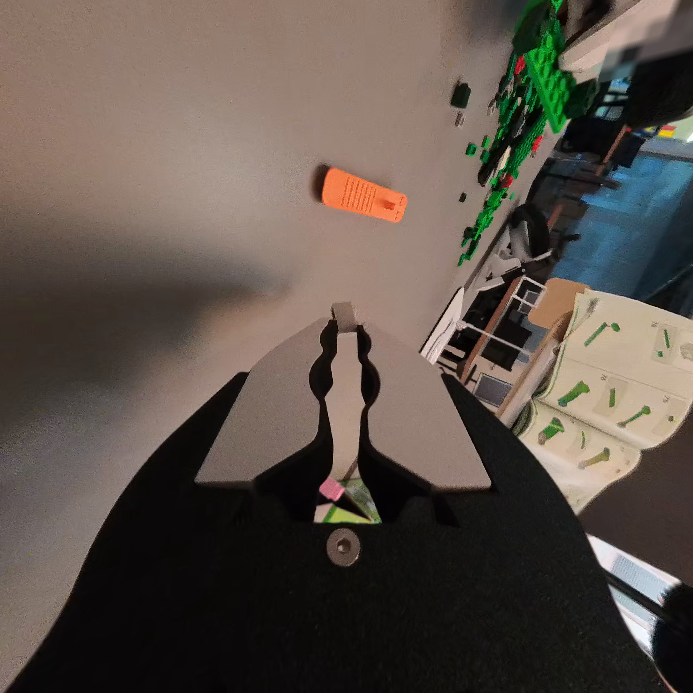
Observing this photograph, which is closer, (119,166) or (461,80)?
(119,166)

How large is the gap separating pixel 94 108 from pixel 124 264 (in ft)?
0.117

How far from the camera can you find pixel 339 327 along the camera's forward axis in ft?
0.467

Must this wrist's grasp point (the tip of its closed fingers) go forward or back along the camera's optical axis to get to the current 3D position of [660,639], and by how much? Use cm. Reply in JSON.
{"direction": "forward", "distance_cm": 100.5}

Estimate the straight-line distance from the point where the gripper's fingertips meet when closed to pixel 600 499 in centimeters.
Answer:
56.7

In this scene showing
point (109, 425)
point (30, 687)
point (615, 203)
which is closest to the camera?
point (30, 687)

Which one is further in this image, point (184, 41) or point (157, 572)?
point (184, 41)

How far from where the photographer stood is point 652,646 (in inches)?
45.67

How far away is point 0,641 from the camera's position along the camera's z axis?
0.355 ft

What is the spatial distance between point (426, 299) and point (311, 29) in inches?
11.41

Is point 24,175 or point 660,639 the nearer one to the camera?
point 24,175

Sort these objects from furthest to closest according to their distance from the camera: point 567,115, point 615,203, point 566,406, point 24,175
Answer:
point 615,203, point 566,406, point 567,115, point 24,175

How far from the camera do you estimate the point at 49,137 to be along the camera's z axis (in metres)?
0.062

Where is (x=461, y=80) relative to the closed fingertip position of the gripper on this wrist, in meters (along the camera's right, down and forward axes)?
(0.073, -0.159, 0.040)

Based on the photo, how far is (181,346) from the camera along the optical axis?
0.368 feet

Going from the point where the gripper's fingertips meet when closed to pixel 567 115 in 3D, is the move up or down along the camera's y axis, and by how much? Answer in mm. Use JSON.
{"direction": "up", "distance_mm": 124}

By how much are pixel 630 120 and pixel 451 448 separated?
33.6cm

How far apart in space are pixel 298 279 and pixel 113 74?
9.2 cm

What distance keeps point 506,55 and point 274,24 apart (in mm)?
232

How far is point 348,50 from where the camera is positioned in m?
0.110

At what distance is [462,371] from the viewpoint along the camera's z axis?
1908 millimetres

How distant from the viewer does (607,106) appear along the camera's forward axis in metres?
2.819

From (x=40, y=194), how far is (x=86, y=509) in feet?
0.368

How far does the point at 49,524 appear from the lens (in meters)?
0.102

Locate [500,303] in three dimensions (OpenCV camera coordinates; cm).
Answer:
(93.3, -25.9, 175.9)

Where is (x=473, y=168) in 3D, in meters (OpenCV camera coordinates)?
(0.120, -0.169, 0.275)

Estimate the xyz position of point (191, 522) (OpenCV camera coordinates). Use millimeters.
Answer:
(-30, 34, 56)
